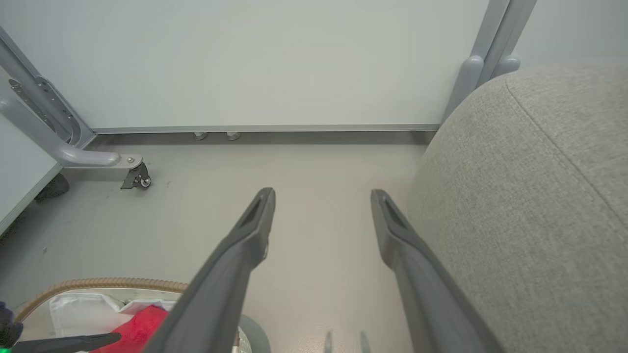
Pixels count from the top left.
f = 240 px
Question: Assess if the point at (578, 80) is at a larger distance from the camera than the point at (318, 12). (Y/N)
Answer: N.

Question: Find the real distance, not the image one, between the point at (318, 12) and the point at (565, 231).
Answer: ~0.440 meters.

Question: Find the depth of the point at (429, 298).
Answer: ~0.062 meters.

Question: the point at (260, 71) vs the point at (548, 214), which is further away
Answer: The point at (260, 71).

Question: What's the z-distance of the point at (565, 231) from the camera?
Answer: ~0.133 meters.

Question: Tell me how far into the scene the point at (357, 76) sits, measured from the camera.
Answer: ~0.489 meters.

